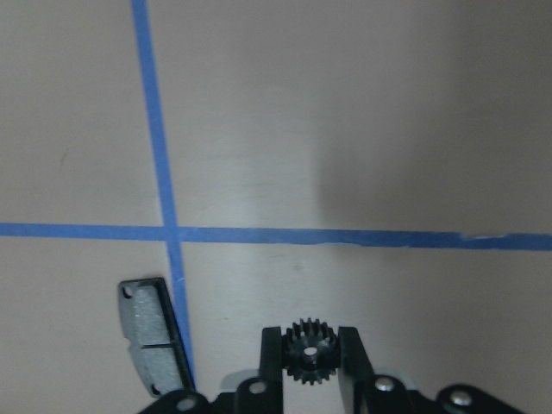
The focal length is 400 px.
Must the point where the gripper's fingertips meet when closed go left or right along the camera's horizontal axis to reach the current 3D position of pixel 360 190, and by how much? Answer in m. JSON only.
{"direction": "right", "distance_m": 0.035}

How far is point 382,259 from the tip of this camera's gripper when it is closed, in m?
0.098

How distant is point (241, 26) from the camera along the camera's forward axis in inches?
8.88

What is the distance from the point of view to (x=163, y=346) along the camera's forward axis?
27.2 centimetres

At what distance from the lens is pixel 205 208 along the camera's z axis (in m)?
0.254

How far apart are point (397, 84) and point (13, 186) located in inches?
10.30

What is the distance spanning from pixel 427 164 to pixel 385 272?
6.8cm

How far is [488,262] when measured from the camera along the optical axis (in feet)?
0.753

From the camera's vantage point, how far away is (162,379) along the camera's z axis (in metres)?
0.277

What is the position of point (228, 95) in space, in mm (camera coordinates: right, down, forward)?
(-29, -67, 236)

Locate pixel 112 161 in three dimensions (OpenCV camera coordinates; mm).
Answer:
(-107, -30, 259)

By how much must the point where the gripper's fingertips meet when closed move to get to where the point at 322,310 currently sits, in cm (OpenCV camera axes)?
(1.6, 0.7, 9.5)

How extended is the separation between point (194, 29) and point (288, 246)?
0.139 metres

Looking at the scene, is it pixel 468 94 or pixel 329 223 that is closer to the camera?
pixel 468 94

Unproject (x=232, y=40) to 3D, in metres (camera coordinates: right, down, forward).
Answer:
(-0.026, -0.096, 0.228)

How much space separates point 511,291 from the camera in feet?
0.757

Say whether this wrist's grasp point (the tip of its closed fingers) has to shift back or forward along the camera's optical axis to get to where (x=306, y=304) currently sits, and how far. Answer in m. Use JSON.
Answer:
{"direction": "forward", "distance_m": 0.096}

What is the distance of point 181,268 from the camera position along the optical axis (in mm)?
268

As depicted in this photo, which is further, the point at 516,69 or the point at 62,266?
the point at 62,266

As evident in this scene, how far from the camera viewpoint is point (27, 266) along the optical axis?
29.1 centimetres

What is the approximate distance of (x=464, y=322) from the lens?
240 mm

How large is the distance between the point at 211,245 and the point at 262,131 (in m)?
0.081

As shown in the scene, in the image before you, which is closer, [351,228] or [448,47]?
[448,47]

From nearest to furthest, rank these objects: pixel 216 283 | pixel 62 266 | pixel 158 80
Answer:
pixel 158 80
pixel 216 283
pixel 62 266

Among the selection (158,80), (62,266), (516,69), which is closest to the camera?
(516,69)

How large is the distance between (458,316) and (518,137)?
0.108 metres

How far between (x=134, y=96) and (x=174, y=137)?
1.38 inches
